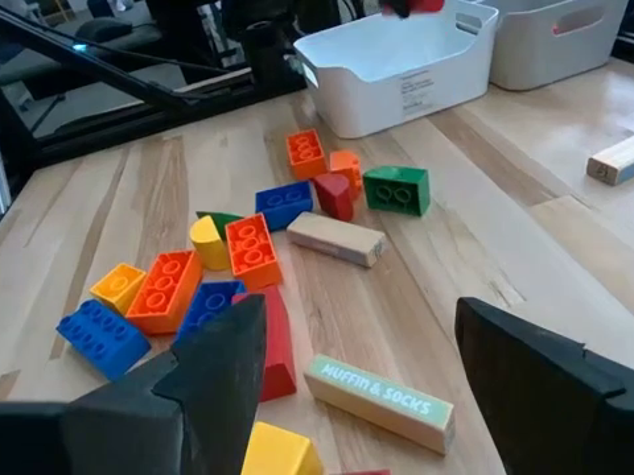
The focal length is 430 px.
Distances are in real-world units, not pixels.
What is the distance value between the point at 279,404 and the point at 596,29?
46.8cm

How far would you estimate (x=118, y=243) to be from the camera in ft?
1.333

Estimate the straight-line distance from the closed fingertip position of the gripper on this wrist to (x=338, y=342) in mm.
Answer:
158

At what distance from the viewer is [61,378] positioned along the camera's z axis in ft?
0.951

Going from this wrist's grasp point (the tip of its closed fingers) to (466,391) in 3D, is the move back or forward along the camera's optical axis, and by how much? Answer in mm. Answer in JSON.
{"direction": "forward", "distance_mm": 110}

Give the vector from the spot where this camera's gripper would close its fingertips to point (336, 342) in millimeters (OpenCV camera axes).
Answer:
(-1, 45, 153)

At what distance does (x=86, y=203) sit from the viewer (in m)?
0.486

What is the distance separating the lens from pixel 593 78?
44.3cm

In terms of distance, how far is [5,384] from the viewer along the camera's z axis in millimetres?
296

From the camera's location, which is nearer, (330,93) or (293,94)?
(330,93)

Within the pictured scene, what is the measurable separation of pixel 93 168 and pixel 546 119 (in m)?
0.533

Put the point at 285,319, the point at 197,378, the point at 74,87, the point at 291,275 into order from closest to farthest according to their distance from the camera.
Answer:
1. the point at 197,378
2. the point at 285,319
3. the point at 291,275
4. the point at 74,87

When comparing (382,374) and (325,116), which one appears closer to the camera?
(382,374)

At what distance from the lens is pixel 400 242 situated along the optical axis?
0.318 meters

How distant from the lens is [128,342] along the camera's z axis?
0.276 meters

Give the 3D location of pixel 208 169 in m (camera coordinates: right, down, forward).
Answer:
(-0.121, -0.076, 0.481)

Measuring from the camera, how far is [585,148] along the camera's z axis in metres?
0.353

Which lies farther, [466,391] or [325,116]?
[325,116]

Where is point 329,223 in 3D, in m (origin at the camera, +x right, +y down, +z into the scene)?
(0.010, -0.011, 0.329)

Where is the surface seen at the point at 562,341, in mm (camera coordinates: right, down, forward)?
(45, 19, 78)

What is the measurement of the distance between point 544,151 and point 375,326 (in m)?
0.227

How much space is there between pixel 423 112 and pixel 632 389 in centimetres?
43.0

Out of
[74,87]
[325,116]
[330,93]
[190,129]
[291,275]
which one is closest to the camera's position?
[291,275]

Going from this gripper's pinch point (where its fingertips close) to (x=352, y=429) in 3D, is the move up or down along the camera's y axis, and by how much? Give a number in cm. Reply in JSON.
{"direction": "down", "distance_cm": 7.9}

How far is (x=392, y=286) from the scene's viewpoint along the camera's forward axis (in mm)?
285

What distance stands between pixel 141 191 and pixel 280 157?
0.158 metres

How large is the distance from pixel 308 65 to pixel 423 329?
31.1 cm
